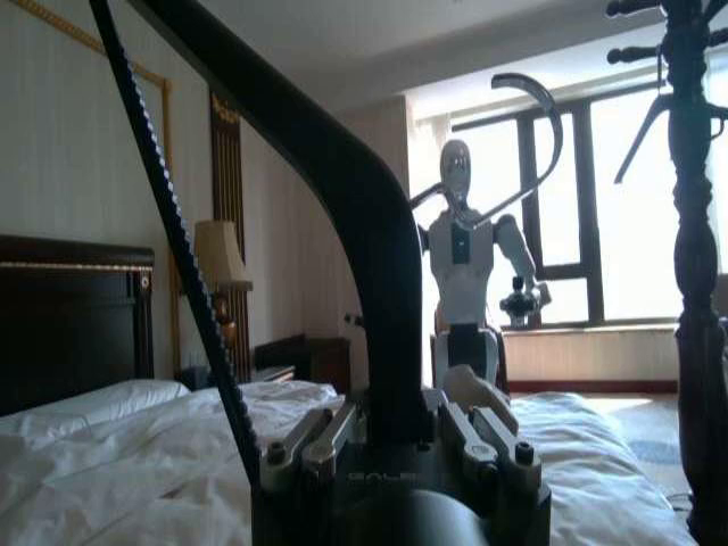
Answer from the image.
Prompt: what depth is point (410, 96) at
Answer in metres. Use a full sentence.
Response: Point (410, 96) appears at a camera distance of 3.45 m.

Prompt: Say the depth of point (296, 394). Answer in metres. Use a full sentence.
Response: The camera sees point (296, 394) at a depth of 1.52 m.

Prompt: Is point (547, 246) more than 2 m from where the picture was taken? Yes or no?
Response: yes

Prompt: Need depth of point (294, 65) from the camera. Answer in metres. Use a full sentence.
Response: Measured from the camera, point (294, 65) is 3.25 m away.

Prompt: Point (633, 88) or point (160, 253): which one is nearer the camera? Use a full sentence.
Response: Between point (160, 253) and point (633, 88), the nearer to the camera turns out to be point (160, 253).

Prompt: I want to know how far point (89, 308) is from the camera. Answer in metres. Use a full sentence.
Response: Relative to the camera, point (89, 308) sits at a depth of 1.72 m.

